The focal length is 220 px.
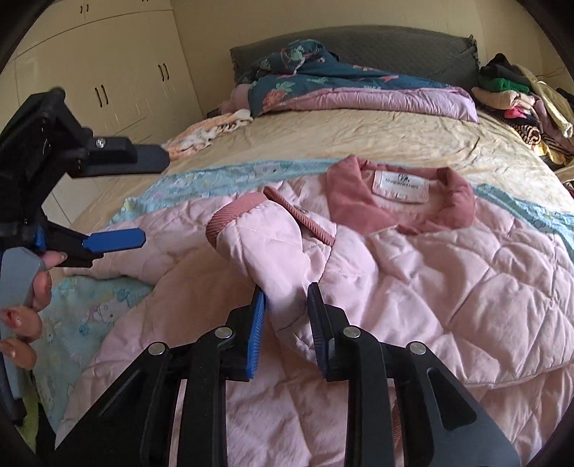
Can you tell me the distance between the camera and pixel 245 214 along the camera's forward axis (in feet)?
0.424

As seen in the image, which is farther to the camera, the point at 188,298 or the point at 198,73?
the point at 198,73

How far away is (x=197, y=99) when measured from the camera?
2.214 meters

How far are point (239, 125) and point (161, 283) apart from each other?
96.7 cm

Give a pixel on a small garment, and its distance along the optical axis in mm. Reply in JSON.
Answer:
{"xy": [212, 133], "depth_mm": 903}

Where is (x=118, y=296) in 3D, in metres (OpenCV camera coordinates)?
(-0.262, 0.095, 0.263)

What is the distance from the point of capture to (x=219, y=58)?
5.671 feet

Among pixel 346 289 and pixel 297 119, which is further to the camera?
pixel 297 119

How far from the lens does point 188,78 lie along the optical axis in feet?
6.520

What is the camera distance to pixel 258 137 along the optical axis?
29.66 inches

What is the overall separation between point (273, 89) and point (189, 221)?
1017 mm

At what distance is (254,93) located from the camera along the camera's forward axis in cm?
108.5

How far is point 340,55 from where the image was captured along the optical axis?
49.55 inches

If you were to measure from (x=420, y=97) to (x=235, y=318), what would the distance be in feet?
3.724

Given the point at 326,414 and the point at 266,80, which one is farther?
the point at 266,80

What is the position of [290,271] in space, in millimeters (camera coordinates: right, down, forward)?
(3, 20, 123)

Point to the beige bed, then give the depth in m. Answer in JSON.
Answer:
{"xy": [359, 140], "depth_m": 0.543}

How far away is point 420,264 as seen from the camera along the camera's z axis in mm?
157

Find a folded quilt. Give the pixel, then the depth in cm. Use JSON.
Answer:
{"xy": [359, 93], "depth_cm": 82.8}

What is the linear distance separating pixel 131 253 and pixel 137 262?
33 millimetres
